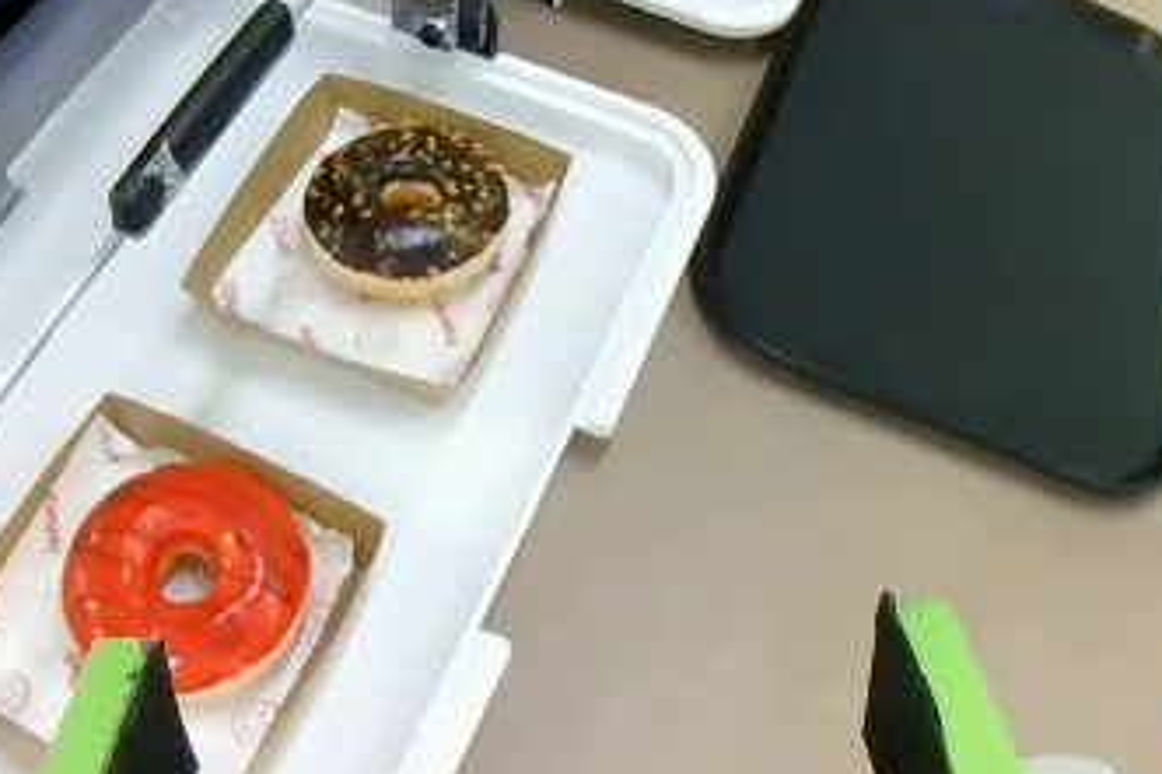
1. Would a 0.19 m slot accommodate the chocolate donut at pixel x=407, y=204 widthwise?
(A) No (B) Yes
(B) Yes
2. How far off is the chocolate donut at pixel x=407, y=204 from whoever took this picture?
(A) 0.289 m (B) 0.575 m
(B) 0.575 m
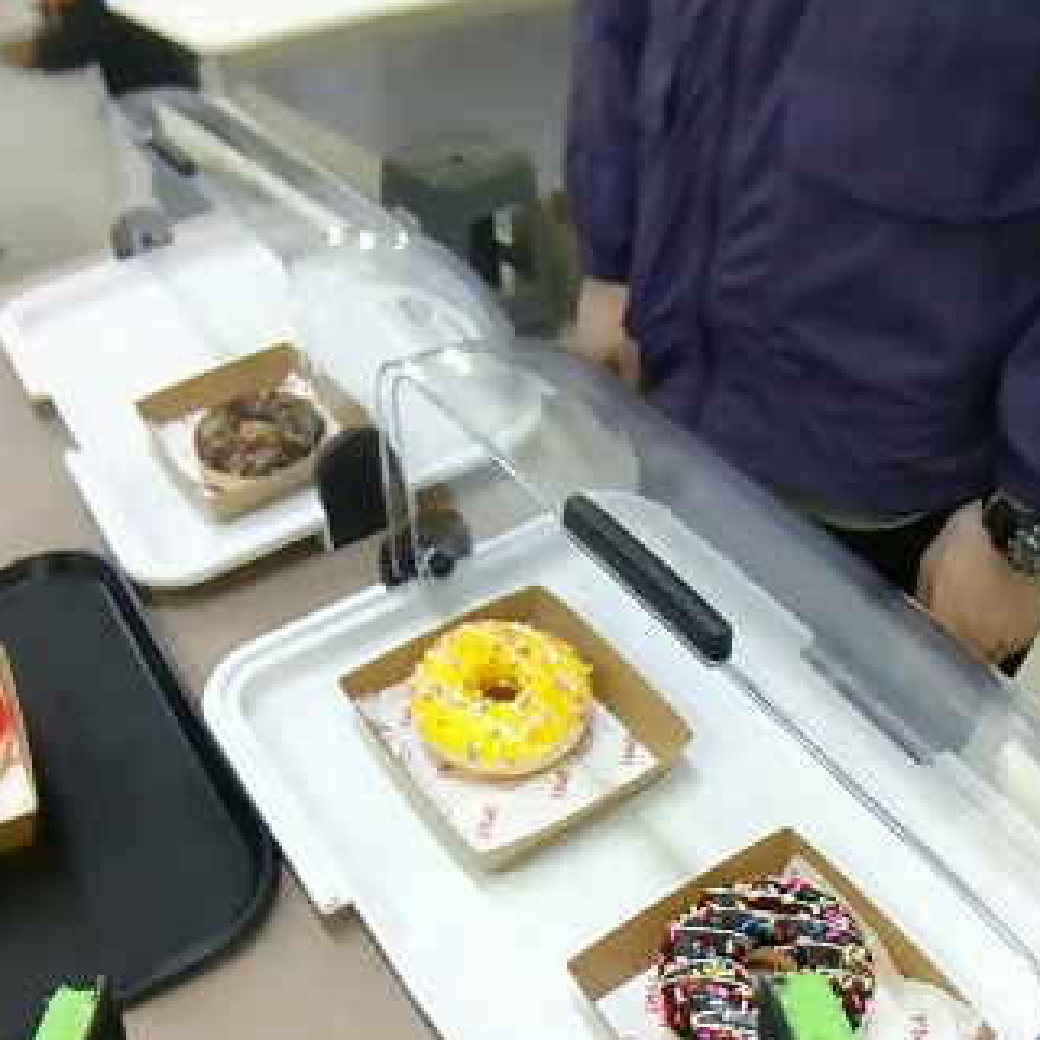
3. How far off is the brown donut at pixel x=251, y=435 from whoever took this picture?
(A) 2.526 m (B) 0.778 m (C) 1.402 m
(B) 0.778 m
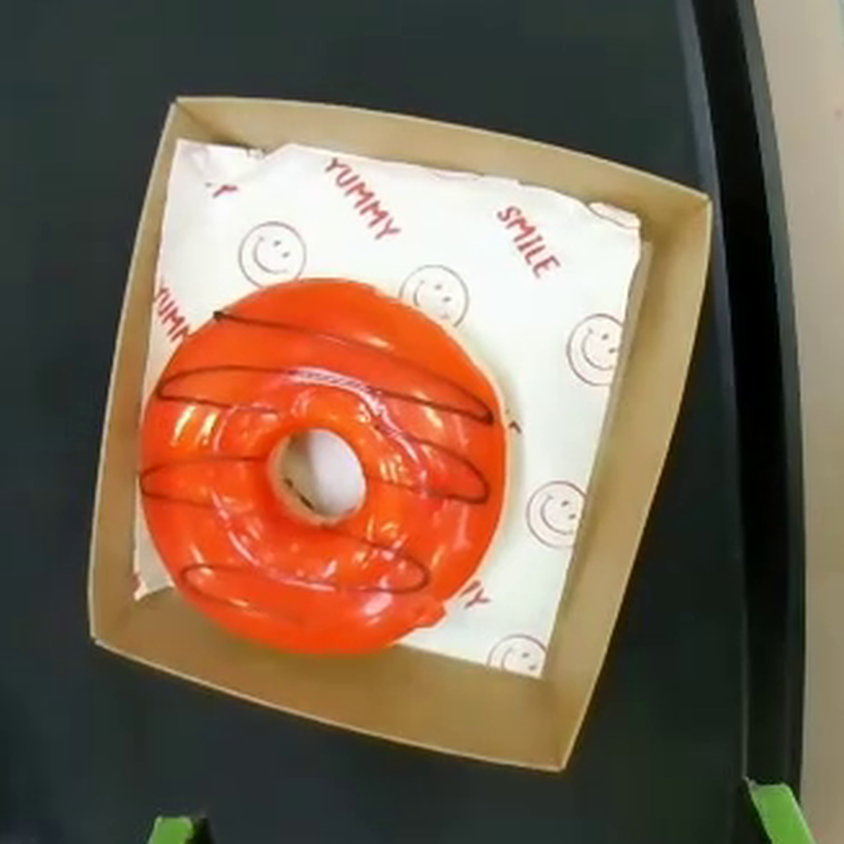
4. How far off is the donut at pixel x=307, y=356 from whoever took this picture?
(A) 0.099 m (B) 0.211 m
(B) 0.211 m
